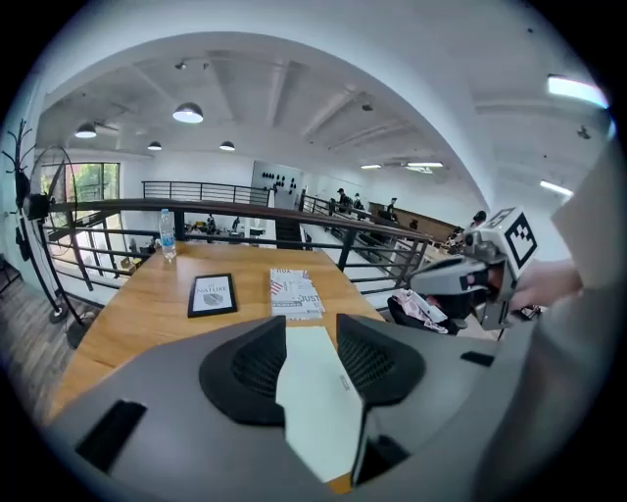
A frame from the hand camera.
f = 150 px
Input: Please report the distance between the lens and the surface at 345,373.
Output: 26.2 cm
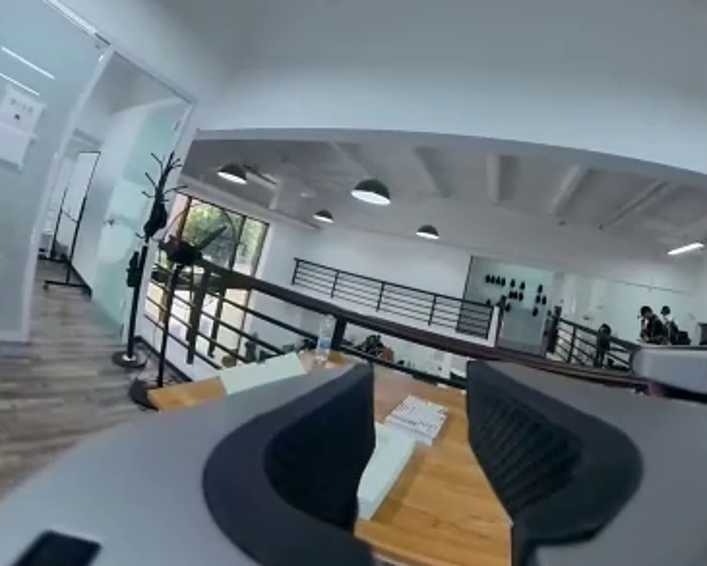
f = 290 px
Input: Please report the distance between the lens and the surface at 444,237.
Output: 704.7 cm
